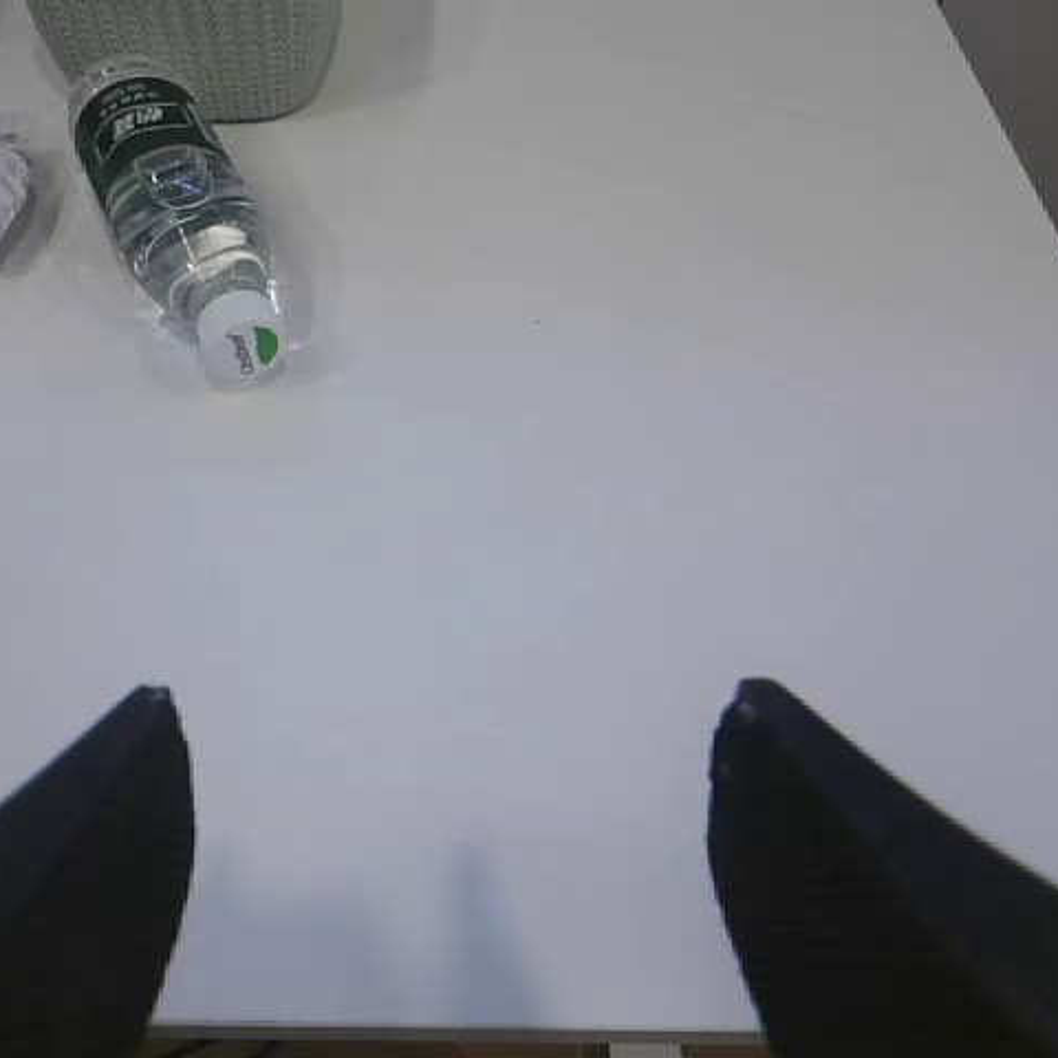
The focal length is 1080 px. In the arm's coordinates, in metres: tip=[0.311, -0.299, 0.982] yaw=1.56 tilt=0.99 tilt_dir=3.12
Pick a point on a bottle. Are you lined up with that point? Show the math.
Bottle: at (181, 214)
Spot straight below the gripper: (426, 991)
Offset right in the image ≈ -0.095 m
Offset up in the image ≈ 0.279 m
Image right, in the arm's axes = (cos(yaw), sin(yaw)) = (cos(1.56), sin(1.56)) = (0.011, 1.000)
Image up, in the arm's axes = (-sin(yaw), cos(yaw)) = (-1.000, 0.011)
Move = offset right × image right + offset up × image up = -0.095 × (0.011, 1.000) + 0.279 × (-1.000, 0.011) = (-0.280, -0.092) m
Goal = tip + move = (0.311, -0.299) + (-0.280, -0.092) = (0.031, -0.391) m
Distance to move = √((-0.280)² + (-0.092)²) = 0.295 m
Lined up (within 0.02 m)? 0.295 ≥ 0.02, so no
